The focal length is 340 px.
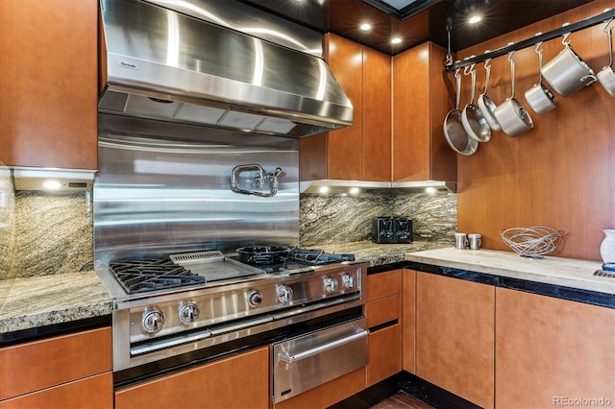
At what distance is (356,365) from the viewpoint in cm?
188

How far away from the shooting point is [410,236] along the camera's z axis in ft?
8.48

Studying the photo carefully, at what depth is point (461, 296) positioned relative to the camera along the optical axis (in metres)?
1.86

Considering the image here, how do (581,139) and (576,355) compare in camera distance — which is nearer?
(576,355)

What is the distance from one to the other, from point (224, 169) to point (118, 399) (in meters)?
1.26

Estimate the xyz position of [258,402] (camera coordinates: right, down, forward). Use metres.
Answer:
(-0.21, 0.87, 1.50)

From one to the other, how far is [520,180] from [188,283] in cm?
205

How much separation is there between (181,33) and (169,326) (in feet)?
4.08

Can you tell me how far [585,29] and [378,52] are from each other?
1.17 metres

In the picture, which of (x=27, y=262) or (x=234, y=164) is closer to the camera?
(x=27, y=262)

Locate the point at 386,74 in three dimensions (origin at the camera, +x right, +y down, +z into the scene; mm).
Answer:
(576, -947, 2482)

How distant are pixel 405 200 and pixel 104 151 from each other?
215cm

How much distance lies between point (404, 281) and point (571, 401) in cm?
93

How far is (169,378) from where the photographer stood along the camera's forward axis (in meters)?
1.27

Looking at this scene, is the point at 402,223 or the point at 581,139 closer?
the point at 581,139

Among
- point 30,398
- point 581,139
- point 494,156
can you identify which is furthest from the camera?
point 494,156

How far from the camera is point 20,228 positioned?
1.49 meters

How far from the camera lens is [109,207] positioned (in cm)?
169

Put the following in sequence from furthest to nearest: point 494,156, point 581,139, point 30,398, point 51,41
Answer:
point 494,156
point 581,139
point 51,41
point 30,398

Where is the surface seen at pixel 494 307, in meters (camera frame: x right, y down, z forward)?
(0.95, 0.52, 1.73)

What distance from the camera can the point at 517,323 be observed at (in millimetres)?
1645

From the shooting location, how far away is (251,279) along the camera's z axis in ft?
4.80

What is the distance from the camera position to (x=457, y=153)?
2.46m
